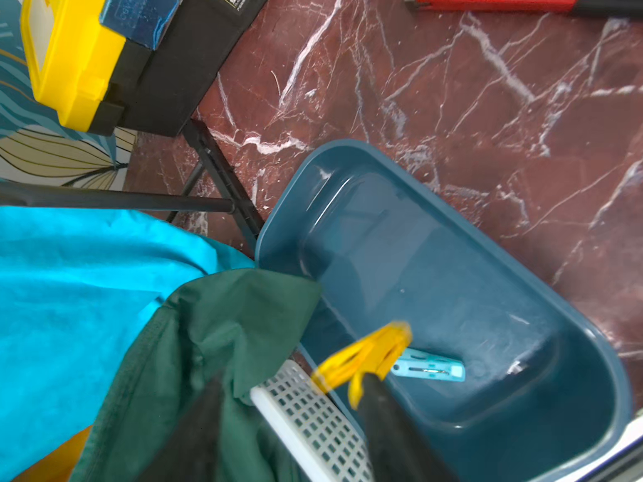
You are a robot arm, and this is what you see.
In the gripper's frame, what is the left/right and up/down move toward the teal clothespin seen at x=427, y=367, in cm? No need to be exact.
11 cm right, then 11 cm down
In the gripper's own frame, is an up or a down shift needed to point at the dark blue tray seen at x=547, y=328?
Down
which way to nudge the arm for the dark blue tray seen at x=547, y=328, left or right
Right
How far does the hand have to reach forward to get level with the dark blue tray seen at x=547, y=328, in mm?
Approx. 86 mm
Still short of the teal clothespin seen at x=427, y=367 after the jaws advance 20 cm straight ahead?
No
